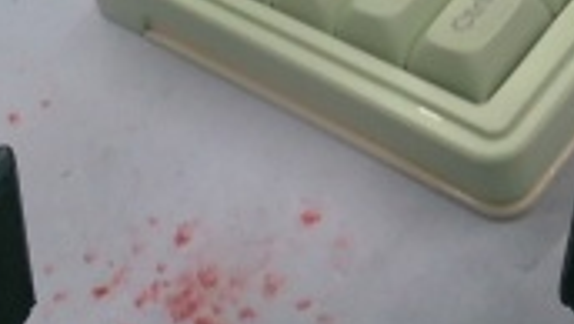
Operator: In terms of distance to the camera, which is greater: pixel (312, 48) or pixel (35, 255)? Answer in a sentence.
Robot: Of the two, pixel (312, 48) and pixel (35, 255), the farther is pixel (35, 255).
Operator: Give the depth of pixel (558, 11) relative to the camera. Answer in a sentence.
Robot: From the viewpoint of this photo, pixel (558, 11) is 14.3 cm away.
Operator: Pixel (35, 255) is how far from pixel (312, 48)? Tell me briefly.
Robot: Straight-line distance, pixel (312, 48) to pixel (35, 255): 9.1 cm.
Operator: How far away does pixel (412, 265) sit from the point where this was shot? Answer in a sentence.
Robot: The estimated depth of pixel (412, 265) from the camera is 14.7 cm.
